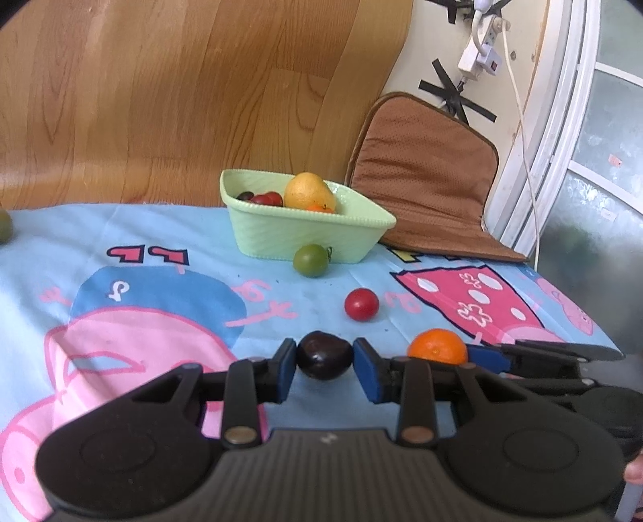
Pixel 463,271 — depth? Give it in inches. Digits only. 14.4
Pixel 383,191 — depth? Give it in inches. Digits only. 18.9
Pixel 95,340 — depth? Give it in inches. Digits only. 5.2
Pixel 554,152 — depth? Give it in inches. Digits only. 19.3
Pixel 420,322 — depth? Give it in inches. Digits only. 9.5
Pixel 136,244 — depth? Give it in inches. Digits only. 9.0
